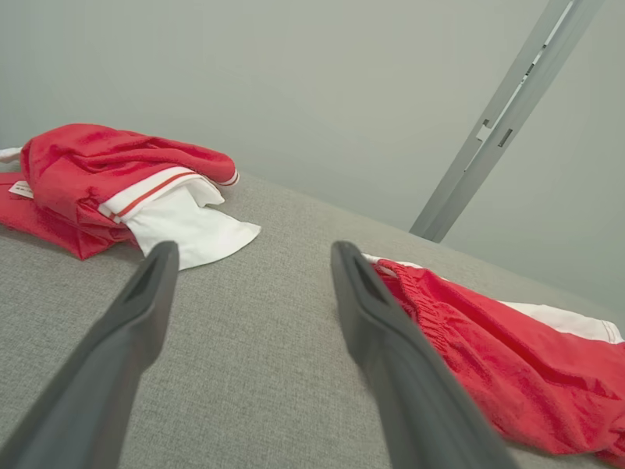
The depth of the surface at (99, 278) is 0.246 m.
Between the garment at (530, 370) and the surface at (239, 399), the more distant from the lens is the garment at (530, 370).
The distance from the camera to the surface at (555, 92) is 0.734 m.
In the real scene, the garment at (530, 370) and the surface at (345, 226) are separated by 0.232 m, point to point.
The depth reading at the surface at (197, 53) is 0.688 m.
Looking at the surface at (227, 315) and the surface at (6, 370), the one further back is the surface at (227, 315).
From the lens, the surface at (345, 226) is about 0.465 m away.
